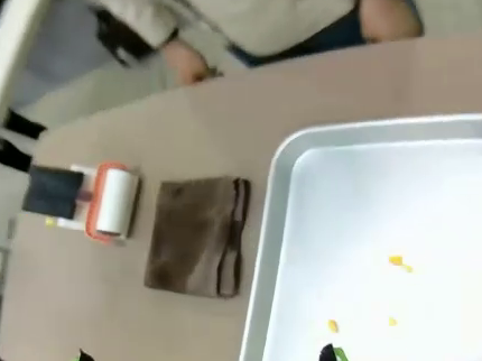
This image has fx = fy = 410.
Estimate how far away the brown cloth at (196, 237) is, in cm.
56.6
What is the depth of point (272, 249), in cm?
46.6
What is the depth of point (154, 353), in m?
0.580
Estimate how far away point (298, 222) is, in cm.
46.5
